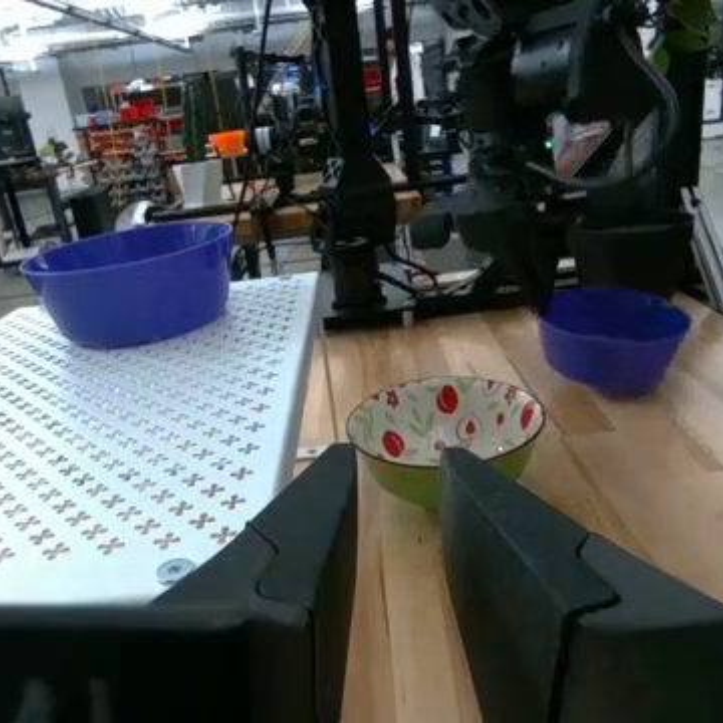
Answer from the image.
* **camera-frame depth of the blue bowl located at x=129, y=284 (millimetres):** 370
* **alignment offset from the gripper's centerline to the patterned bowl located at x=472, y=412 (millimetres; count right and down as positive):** [69, 119]
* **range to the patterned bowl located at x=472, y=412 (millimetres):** 429
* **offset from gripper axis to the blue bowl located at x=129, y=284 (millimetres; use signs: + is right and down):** [-137, 26]
